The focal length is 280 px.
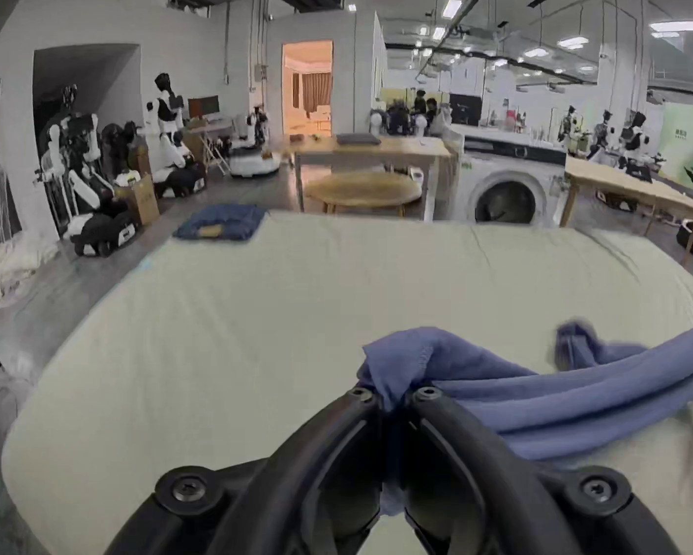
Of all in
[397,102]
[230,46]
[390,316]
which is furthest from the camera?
[230,46]

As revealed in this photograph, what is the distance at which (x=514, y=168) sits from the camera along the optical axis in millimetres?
1095

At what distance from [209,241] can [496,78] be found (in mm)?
7986

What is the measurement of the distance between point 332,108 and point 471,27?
4876mm

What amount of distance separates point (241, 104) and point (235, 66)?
32.29 inches

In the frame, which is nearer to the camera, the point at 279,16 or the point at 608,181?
the point at 608,181

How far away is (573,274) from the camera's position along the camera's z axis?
59.7 cm

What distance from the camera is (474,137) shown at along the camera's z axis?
1.074 m

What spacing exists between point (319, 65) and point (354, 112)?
4.756ft

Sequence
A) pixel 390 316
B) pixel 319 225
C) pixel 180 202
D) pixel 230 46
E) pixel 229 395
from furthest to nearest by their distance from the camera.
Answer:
1. pixel 230 46
2. pixel 180 202
3. pixel 319 225
4. pixel 390 316
5. pixel 229 395

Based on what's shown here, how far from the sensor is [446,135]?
52.35 inches

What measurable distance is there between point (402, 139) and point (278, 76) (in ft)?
17.067

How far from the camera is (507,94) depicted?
17.719 ft

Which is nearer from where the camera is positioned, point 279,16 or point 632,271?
point 632,271

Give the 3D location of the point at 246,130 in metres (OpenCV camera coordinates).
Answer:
(-1.417, -1.923, 3.315)

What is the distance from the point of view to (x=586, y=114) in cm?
410.7

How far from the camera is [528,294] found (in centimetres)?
54.9

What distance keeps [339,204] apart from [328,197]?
0.396ft

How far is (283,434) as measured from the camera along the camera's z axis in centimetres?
33.5

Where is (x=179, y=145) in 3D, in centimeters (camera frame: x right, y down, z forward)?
(-211.0, -153.4, 282.1)

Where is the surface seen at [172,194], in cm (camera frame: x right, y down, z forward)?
(-213.6, -92.8, 290.8)

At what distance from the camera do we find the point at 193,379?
15.75 inches

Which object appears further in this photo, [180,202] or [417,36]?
[417,36]
